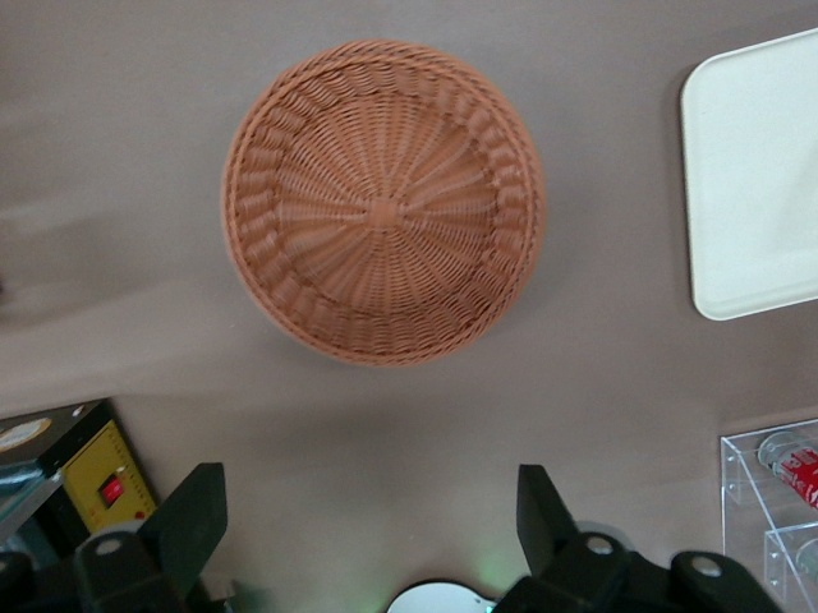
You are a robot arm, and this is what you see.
How far is it from the fingertips to the basket at 382,204, in inches? Spell it out. fourteen inches
